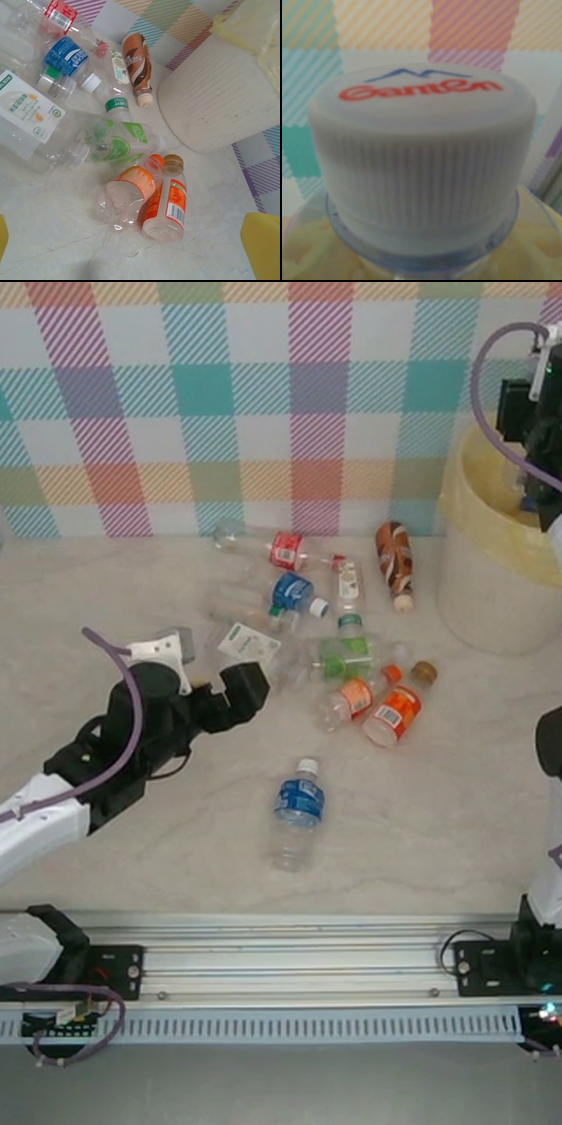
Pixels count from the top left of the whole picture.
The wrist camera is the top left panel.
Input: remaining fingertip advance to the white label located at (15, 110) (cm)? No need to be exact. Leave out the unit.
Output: 18
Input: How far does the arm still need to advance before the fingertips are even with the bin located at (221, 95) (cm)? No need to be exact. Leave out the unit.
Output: 36
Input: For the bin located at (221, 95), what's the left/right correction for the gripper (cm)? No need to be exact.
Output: right 19
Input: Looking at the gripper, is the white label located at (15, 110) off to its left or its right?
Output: left
